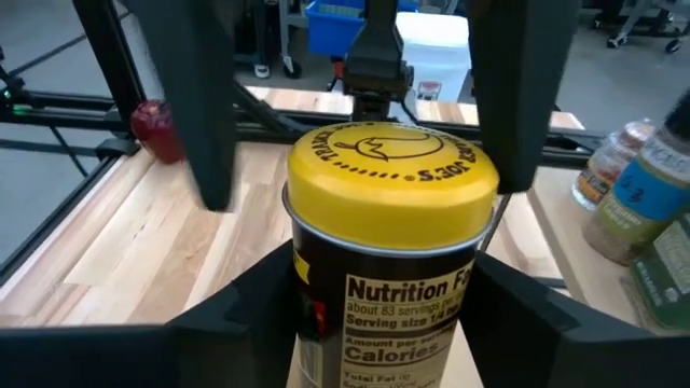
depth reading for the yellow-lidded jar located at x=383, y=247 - 2.7 in.
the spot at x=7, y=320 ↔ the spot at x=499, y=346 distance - 17.0 in.
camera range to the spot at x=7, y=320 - 12.6 in.
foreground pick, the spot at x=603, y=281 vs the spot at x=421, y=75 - The spot at x=603, y=281.
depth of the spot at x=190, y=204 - 17.6 in.
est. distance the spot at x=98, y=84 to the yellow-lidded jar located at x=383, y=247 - 109.8 in.
